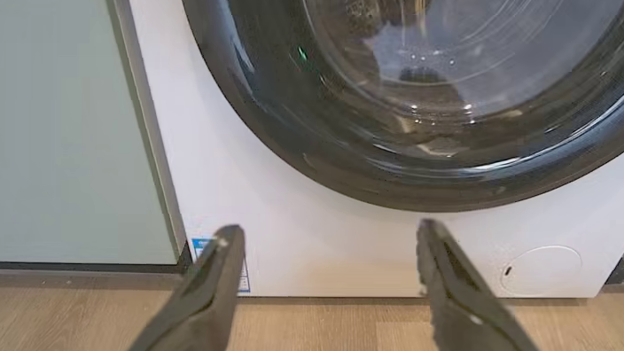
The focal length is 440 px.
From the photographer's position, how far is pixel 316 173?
18.34 inches

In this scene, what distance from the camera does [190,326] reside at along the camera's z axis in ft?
0.242

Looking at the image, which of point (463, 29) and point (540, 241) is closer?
point (463, 29)

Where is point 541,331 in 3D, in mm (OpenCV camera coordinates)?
(346, 236, 626)

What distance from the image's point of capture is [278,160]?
0.493 metres

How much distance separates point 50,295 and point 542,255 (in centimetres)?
74.8

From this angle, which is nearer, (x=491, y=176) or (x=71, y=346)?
(x=491, y=176)

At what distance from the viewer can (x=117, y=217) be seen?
0.576 m

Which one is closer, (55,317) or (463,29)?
(463,29)

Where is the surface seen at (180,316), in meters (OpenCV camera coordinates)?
(-0.022, 0.024, 0.076)

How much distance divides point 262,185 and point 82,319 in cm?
38.0

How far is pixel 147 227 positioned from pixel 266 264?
164mm

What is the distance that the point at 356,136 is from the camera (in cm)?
45.3

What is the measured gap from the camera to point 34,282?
2.380ft

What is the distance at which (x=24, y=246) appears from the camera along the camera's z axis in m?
0.618

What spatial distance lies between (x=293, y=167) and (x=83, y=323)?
0.440 meters

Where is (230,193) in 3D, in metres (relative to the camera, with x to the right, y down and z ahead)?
(-0.097, 0.022, 0.528)

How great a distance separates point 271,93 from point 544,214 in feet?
1.235

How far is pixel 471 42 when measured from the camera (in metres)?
0.425

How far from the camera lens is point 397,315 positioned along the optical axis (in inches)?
25.60

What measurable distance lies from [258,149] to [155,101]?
0.115 meters

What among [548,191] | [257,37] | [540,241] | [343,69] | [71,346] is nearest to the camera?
[257,37]

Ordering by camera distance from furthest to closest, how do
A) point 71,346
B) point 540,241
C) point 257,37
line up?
point 71,346 → point 540,241 → point 257,37
